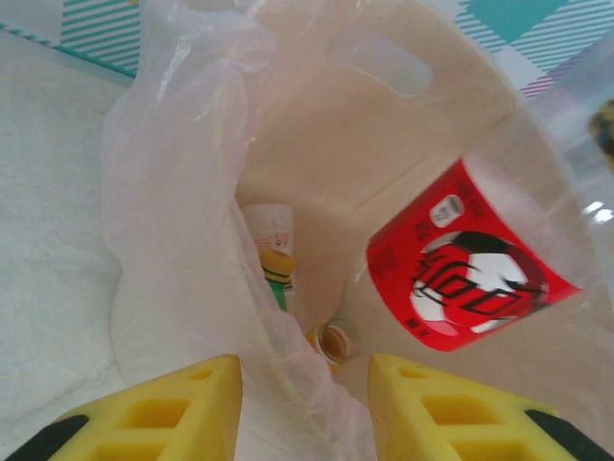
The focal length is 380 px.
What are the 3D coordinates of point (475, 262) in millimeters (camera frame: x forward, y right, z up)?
(150, 69, -12)

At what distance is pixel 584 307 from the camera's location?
0.798 feet

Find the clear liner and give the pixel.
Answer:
(174, 192)

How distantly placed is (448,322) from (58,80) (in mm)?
428

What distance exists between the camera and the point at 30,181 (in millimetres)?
337

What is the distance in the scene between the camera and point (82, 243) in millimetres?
344

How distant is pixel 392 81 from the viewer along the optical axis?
10.07 inches

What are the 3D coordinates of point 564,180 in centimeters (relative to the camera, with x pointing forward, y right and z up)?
(25.8, 18.2, 3.6)

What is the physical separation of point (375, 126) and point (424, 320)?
0.569 ft

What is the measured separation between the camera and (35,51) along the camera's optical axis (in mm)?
381

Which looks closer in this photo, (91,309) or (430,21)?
(430,21)

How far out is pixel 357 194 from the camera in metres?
0.347

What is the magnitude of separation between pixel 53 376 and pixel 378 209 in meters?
0.307

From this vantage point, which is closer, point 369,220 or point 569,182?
point 569,182

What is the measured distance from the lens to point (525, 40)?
434 mm

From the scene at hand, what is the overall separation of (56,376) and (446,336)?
0.303 meters

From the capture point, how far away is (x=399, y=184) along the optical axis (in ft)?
1.064

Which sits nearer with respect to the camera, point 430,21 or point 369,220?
point 430,21
